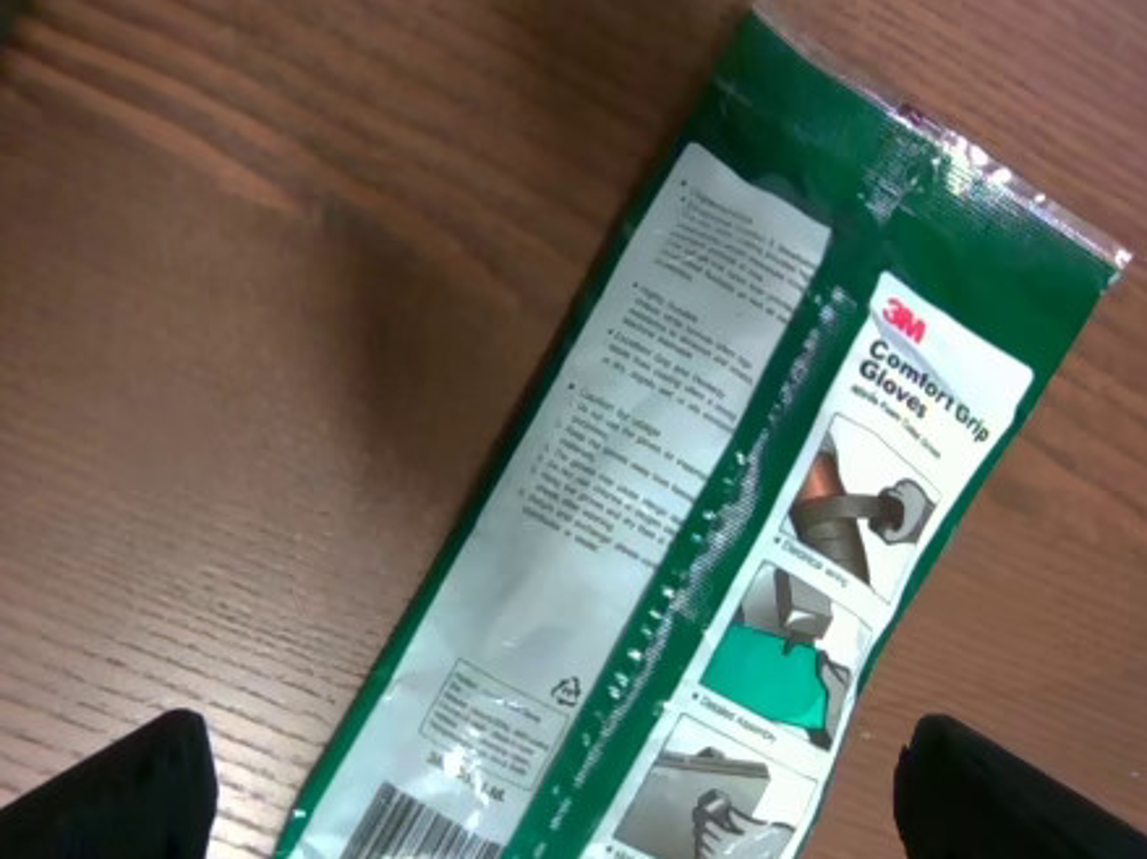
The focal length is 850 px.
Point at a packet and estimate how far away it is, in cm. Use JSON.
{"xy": [842, 291], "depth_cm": 24.4}
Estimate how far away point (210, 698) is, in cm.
22.6
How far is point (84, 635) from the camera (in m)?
0.220
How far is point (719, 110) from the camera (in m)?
0.246
